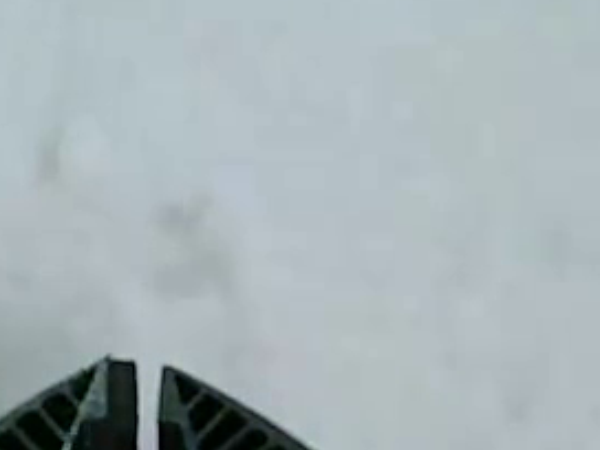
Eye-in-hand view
> Give an estimate of the distance between the surface at (95, 133) and the surface at (343, 395). I need it in cm. A rough figure will do.
7 centimeters
> how far the surface at (34, 140) from the surface at (129, 3)
I need it in cm. A rough figure will do.
3 centimeters
> From the camera, how far is the surface at (534, 120)? I need it in cm. A rough figure will do.
19 centimeters
> Tell me how far into the scene the surface at (95, 133) sits, measured from the camera. I need it in cm. A rough figure will do.
19 centimeters
> Looking at this photo, what's the depth of the surface at (129, 3)? I need it in cm. A rough figure will do.
20 centimeters
> Depth estimate for the surface at (34, 140), please. I need it in cm. A rough figure will do.
19 centimeters
> Guess how far the surface at (265, 133) is from the lens. I need it in cm. A rough figure will do.
19 centimeters
